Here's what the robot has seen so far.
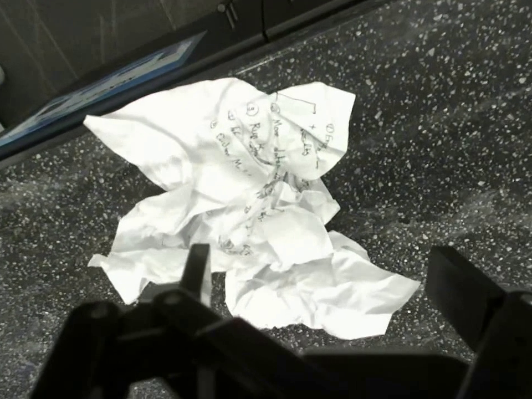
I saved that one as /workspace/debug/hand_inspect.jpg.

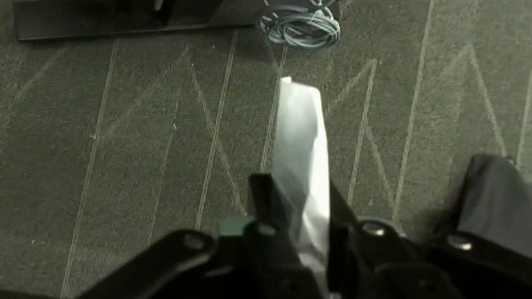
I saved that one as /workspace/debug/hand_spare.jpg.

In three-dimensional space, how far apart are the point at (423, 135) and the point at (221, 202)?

469 mm

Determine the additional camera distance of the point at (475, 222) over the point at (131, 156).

153 mm

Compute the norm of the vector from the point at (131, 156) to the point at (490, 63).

813 mm

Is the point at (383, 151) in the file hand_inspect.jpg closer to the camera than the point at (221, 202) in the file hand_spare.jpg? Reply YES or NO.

YES

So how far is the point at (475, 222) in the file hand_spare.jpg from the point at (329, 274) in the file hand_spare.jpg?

1064 mm

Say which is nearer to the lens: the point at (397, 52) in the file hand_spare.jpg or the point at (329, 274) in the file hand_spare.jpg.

The point at (329, 274) in the file hand_spare.jpg

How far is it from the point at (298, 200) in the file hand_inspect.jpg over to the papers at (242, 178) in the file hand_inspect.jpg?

37 mm

